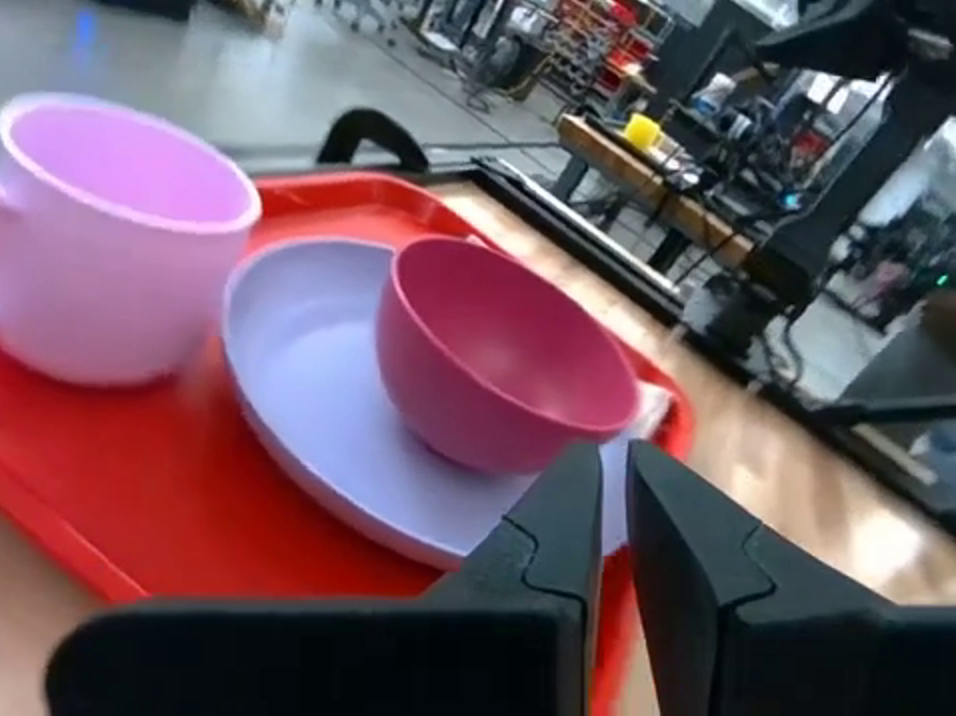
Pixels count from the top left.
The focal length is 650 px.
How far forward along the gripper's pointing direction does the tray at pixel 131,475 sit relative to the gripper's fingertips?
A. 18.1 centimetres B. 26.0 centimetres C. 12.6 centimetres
C
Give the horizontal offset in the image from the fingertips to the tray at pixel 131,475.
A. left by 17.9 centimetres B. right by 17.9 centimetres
A
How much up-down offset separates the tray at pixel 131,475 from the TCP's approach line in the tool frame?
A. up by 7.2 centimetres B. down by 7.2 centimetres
B
